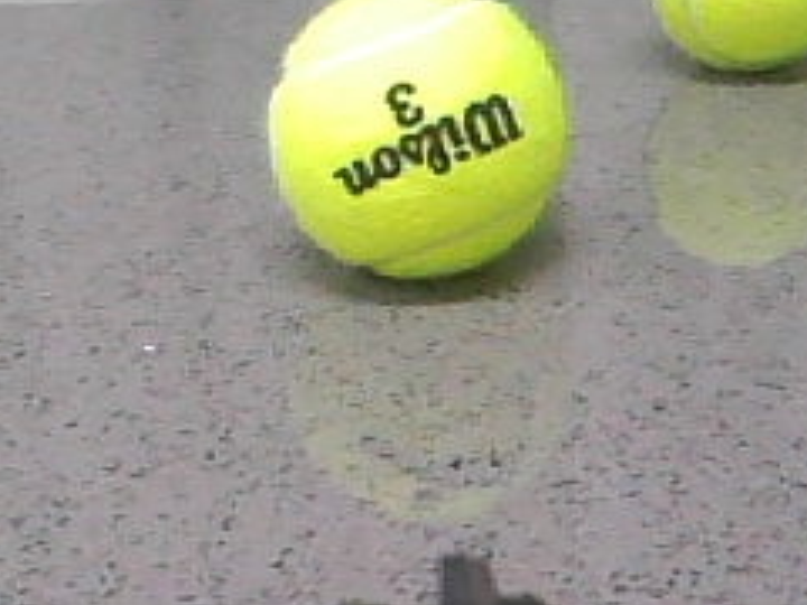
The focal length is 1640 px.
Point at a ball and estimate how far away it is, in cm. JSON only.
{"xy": [415, 105], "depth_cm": 35.8}
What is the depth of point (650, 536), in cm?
28.5
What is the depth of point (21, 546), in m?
0.296
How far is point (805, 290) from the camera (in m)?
0.375
